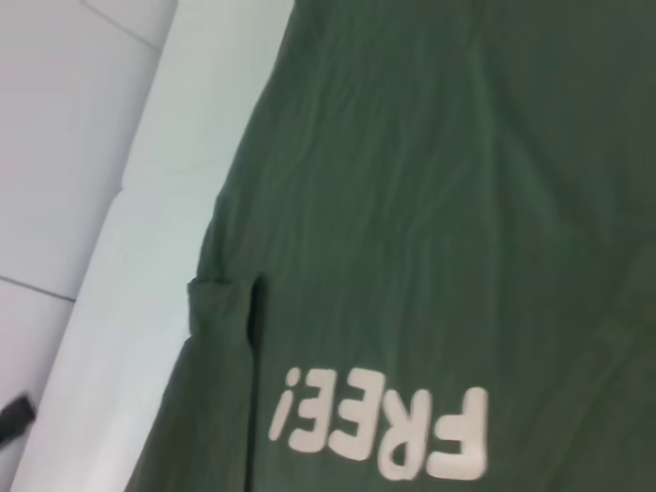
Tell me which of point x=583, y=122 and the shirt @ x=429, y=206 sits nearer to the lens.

point x=583, y=122

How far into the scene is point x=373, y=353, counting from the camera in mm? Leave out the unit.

393

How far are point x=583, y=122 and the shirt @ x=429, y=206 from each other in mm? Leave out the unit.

105

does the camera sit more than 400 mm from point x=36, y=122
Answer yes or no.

Yes.

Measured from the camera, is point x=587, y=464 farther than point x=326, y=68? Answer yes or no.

No.

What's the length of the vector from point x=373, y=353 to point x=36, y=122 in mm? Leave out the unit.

638

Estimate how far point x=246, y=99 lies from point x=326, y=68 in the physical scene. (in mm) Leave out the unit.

135

